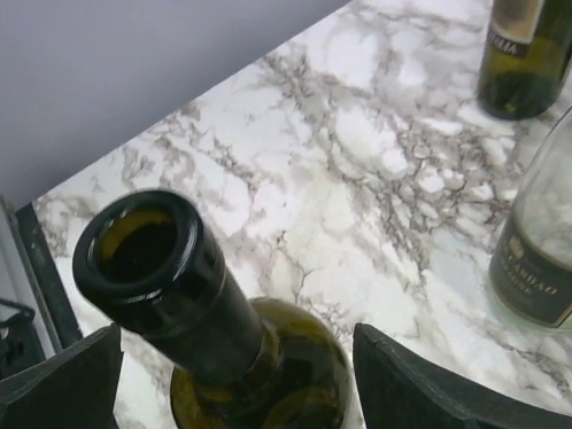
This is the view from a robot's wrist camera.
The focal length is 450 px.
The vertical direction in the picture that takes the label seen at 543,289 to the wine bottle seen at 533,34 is up.
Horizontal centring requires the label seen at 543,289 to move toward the left.
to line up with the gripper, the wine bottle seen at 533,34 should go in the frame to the left.
